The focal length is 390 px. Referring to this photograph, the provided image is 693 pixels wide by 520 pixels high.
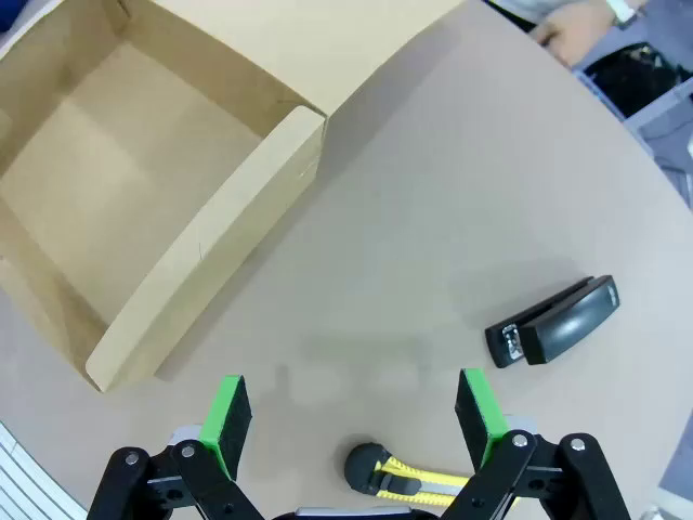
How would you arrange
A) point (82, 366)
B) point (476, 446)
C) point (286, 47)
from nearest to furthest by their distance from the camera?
point (476, 446)
point (82, 366)
point (286, 47)

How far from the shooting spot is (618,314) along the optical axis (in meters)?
0.30

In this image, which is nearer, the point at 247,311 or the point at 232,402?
the point at 232,402

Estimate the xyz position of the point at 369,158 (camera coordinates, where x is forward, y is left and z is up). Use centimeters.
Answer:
(28.4, -1.6, 8.1)

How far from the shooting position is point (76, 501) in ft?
0.69

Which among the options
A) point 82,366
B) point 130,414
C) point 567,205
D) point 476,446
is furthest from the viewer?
point 567,205

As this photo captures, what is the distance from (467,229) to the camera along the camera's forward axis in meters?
0.29

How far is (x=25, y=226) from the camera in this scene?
0.770ft

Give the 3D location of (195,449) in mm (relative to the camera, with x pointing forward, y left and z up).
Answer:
(93, 41, -49)

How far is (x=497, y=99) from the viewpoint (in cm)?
31.2

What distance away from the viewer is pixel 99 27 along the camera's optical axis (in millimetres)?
238

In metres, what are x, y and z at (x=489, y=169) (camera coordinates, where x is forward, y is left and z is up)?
(0.298, -0.115, 0.080)

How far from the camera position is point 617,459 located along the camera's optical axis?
28.0 centimetres

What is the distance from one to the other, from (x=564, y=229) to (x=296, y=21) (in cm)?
26.5

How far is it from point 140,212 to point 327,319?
0.15m

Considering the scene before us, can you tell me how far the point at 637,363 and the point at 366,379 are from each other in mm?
268

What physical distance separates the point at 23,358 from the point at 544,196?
0.44 m

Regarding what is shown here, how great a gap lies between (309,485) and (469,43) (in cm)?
39.8

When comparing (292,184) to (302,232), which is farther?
(302,232)

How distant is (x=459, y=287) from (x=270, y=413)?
0.16 m

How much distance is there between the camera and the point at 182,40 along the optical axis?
0.712 ft

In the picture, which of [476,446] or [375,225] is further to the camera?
[375,225]

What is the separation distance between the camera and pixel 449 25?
0.32 meters
